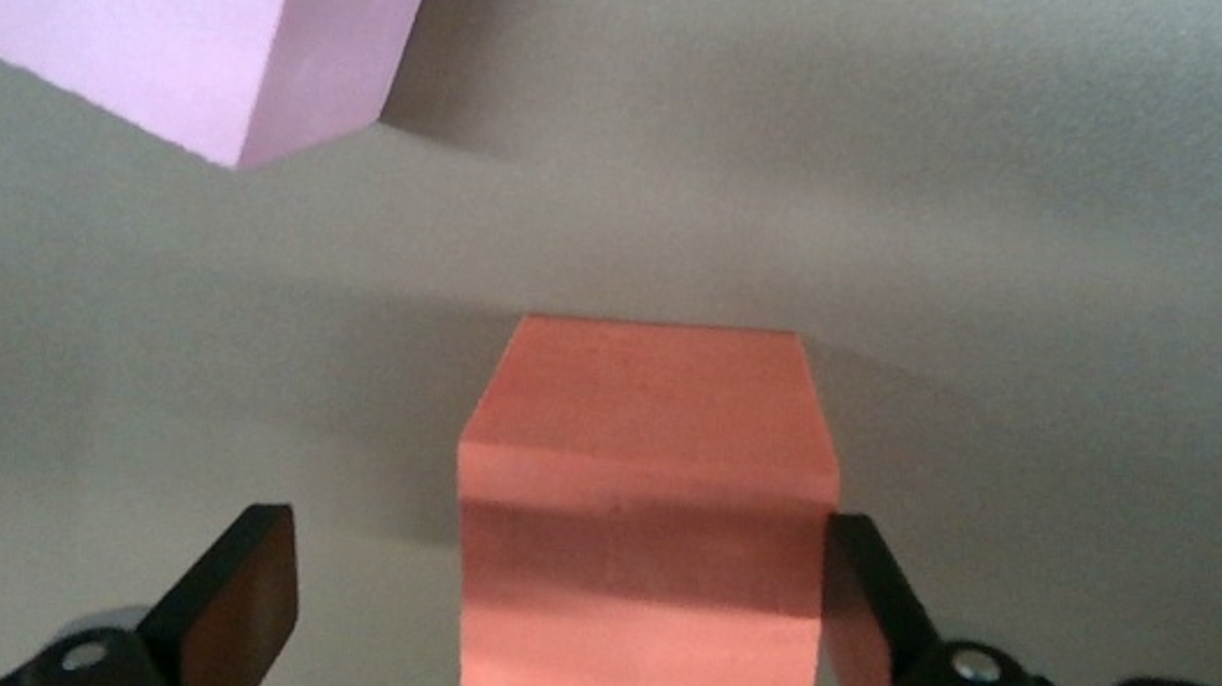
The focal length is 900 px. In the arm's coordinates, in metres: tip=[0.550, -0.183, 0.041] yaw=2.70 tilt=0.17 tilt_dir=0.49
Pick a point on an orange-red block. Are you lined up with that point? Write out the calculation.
Orange-red block: pixel (643, 536)
Spot straight below the gripper: (560, 560)
Gap right in the picture ≈ 0.017 m
Gap up in the picture ≈ 0.013 m
Picture right, in the arm's axes = (cos(yaw), sin(yaw)) = (cos(2.70), sin(2.70)) = (-0.904, 0.427)
Picture up, in the arm's axes = (-sin(yaw), cos(yaw)) = (-0.427, -0.904)
Move = gap right × picture right + gap up × picture up = 0.017 × (-0.904, 0.427) + 0.013 × (-0.427, -0.904) = (-0.021, -0.004) m
Goal = tip + move = (0.550, -0.183) + (-0.021, -0.004) = (0.529, -0.187) m
Distance to move = √((-0.021)² + (-0.004)²) = 0.021 m
Lined up (within 0.02 m)? 0.021 ≥ 0.02, so no
